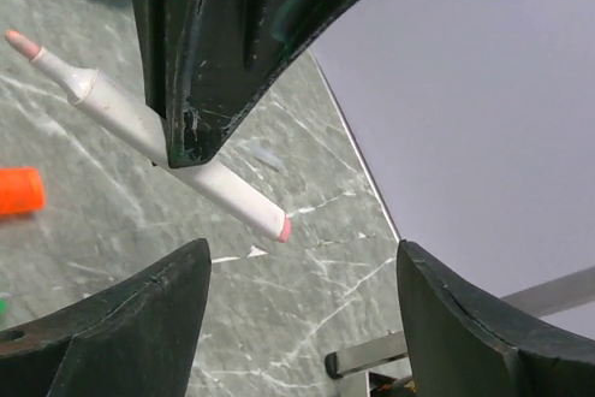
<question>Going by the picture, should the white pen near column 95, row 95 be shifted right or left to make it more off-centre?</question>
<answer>Left</answer>
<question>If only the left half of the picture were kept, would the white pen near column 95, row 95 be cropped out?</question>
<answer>No</answer>
